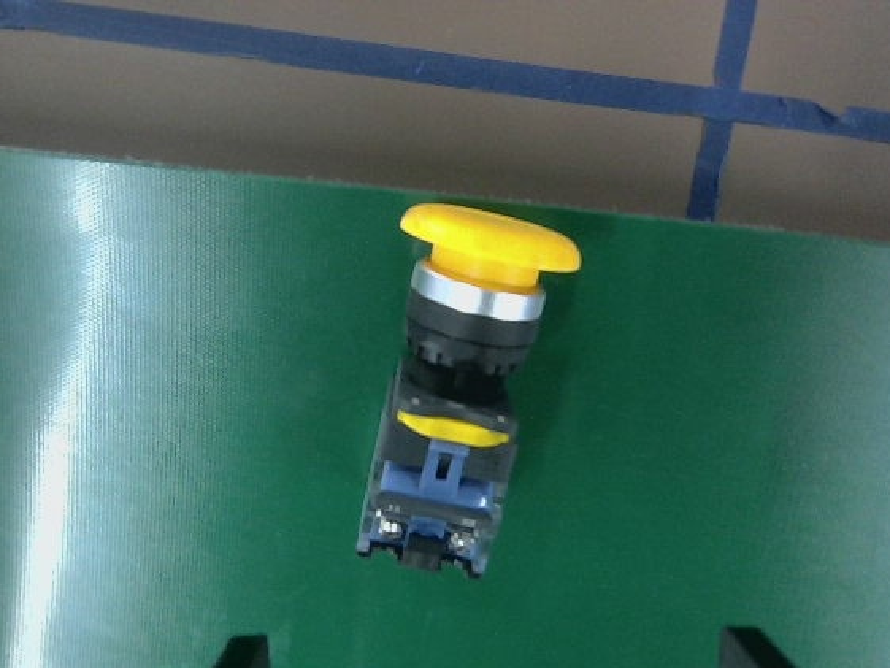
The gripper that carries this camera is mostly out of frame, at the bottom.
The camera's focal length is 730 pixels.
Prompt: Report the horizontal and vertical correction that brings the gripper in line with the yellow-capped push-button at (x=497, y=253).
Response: 0.001 m right; 0.086 m up.

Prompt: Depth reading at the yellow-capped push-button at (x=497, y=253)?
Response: 0.153 m.

